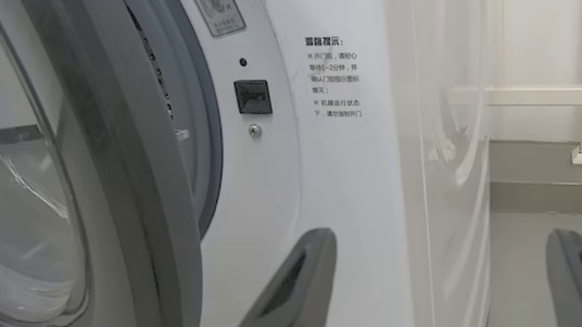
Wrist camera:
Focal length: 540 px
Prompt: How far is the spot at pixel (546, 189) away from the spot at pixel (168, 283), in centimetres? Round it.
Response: Approx. 102 centimetres

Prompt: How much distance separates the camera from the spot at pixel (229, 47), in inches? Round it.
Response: Approx. 14 inches

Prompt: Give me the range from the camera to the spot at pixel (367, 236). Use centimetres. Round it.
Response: Approx. 34 centimetres

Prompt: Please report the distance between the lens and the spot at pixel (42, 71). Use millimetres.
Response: Approx. 229 millimetres

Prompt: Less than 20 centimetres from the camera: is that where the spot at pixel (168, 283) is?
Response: No

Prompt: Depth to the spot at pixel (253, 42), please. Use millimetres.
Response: Approx. 347 millimetres

